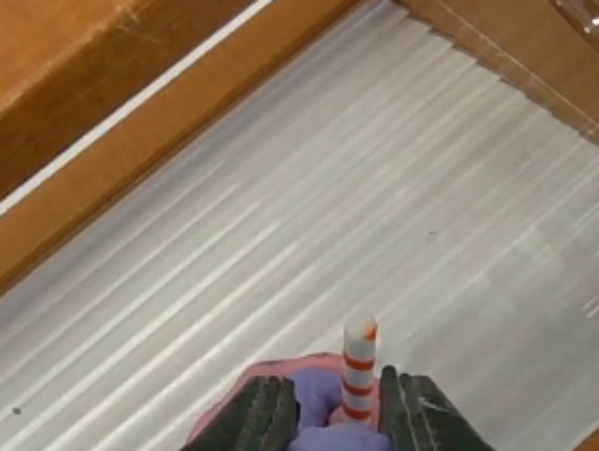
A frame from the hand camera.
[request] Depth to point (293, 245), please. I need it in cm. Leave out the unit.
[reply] 25.5
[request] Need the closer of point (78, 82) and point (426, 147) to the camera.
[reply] point (78, 82)
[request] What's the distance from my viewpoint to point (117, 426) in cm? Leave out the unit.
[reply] 24.3
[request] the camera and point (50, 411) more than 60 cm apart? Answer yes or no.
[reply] no
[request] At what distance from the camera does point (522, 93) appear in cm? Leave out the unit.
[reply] 25.8
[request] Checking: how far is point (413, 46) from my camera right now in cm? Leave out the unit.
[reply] 28.1
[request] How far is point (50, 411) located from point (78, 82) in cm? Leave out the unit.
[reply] 19.0
